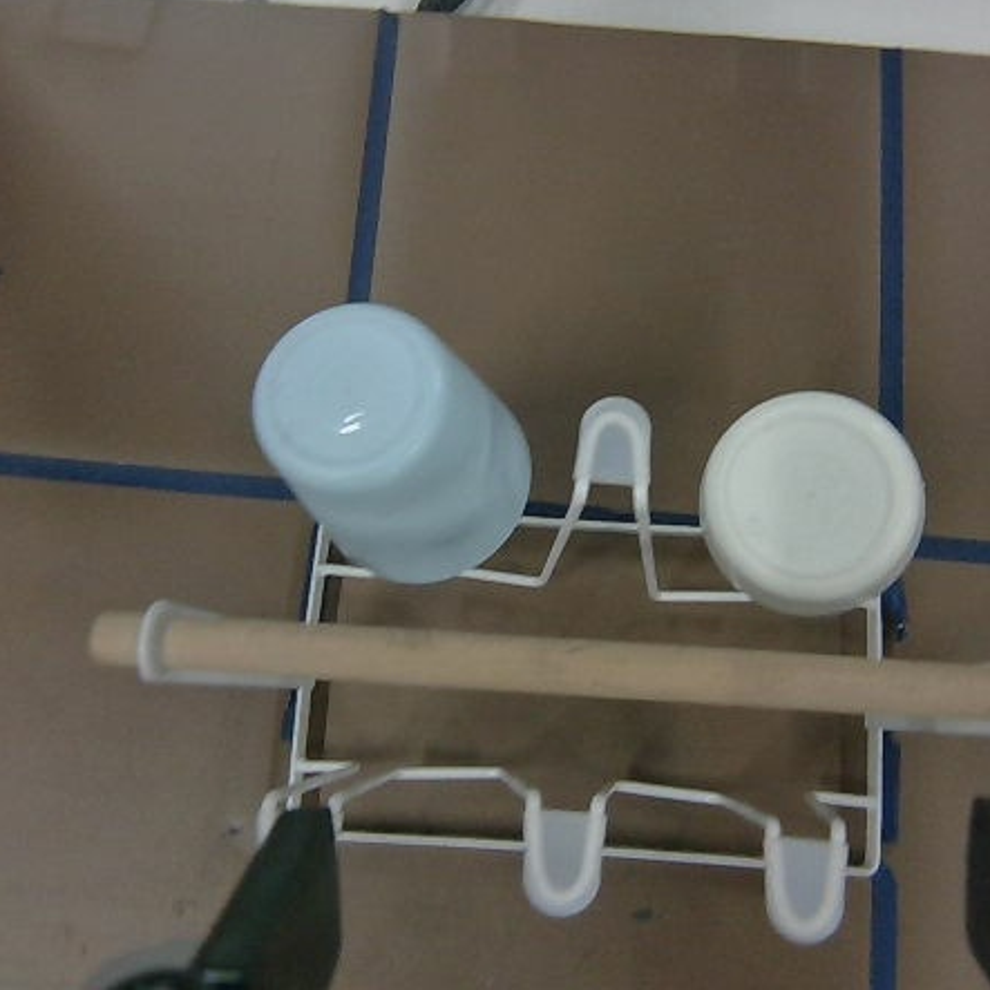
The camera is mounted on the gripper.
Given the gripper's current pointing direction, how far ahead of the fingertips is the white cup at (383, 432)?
The white cup at (383, 432): 12.8 cm.
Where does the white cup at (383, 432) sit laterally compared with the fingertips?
Should be 6.3 cm to the left.
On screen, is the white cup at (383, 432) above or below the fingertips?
In the photo, the white cup at (383, 432) is above the fingertips.
